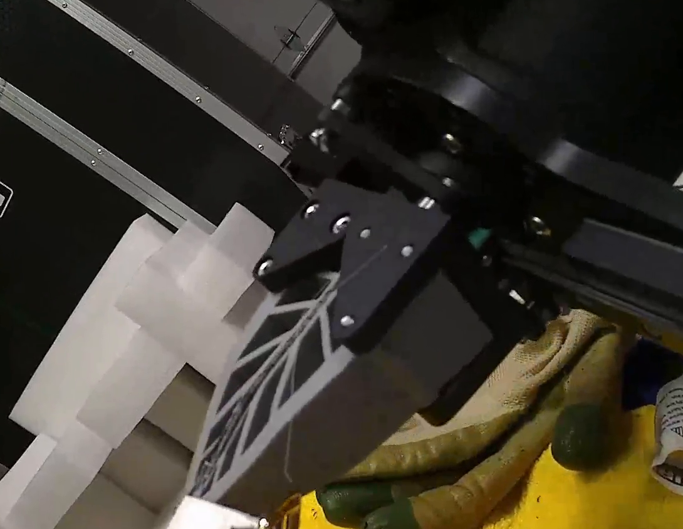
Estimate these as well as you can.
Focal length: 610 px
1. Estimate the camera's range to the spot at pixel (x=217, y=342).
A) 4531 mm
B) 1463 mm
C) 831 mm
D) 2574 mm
C)
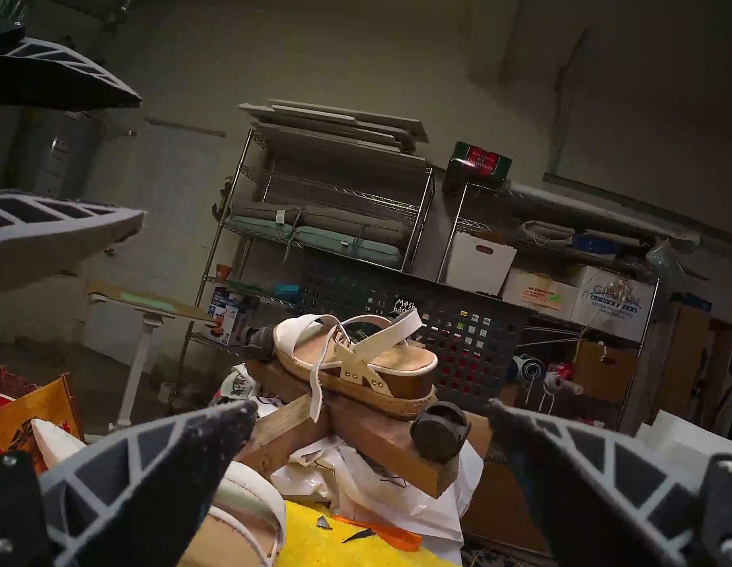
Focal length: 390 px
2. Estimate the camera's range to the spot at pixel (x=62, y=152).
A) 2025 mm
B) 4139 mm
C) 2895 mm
C)
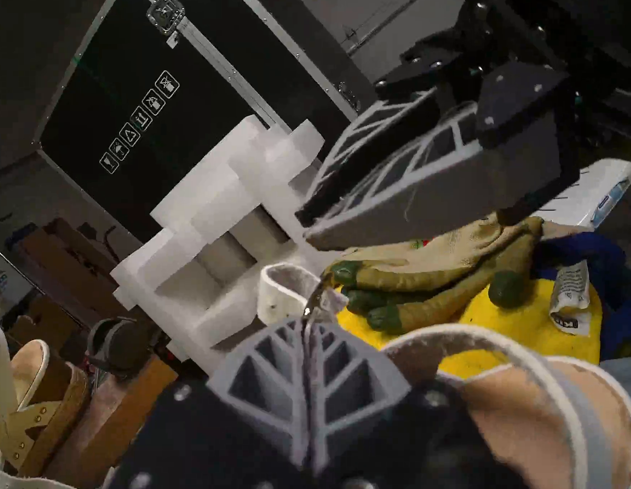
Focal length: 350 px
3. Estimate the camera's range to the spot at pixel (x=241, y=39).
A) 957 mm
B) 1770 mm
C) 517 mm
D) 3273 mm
A)
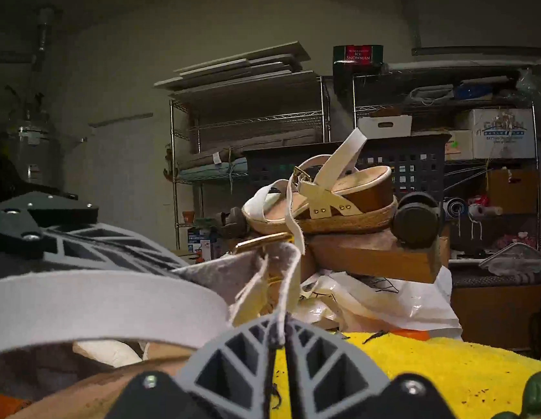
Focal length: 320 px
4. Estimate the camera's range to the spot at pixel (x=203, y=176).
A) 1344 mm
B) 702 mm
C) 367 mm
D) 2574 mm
D)
